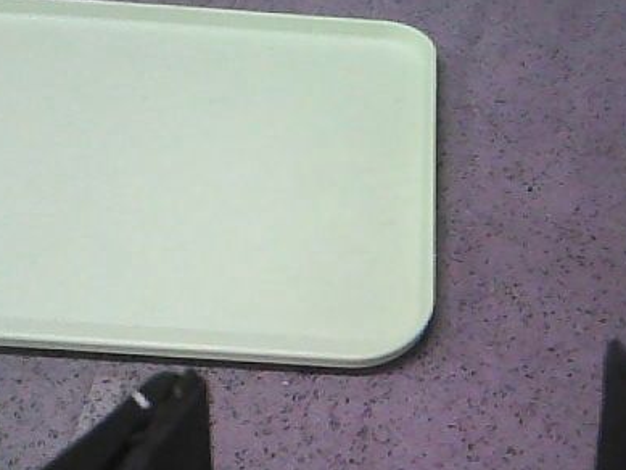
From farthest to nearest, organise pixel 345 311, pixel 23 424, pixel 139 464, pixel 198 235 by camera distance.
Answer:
pixel 198 235
pixel 345 311
pixel 23 424
pixel 139 464

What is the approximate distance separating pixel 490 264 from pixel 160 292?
0.149m

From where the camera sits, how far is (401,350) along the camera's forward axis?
1.047 ft

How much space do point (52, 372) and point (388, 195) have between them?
0.172 metres

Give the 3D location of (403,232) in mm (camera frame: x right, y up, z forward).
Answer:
(43, 1, 377)

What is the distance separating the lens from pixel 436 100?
0.457 metres

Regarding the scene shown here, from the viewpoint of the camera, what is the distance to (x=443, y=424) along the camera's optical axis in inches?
12.07

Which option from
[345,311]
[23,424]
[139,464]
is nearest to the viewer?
[139,464]

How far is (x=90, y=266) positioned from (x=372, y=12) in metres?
0.271

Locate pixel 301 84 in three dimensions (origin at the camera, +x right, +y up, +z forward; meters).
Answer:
(-0.007, 0.088, 0.465)

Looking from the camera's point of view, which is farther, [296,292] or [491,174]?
[491,174]

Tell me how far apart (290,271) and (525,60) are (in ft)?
0.752

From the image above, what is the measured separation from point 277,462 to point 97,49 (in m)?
0.298

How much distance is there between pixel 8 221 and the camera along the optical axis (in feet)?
1.265

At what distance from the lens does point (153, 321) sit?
1.125 ft

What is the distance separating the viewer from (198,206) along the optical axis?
0.391m

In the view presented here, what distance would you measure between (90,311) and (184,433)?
0.830ft

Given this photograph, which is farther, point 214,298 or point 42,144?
point 42,144

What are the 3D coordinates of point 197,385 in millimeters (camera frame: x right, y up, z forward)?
(-16, -21, 112)

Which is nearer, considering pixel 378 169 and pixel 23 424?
pixel 23 424

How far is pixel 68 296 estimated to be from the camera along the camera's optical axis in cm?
35.3

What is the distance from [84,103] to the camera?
0.450 m

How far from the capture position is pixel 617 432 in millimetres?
105
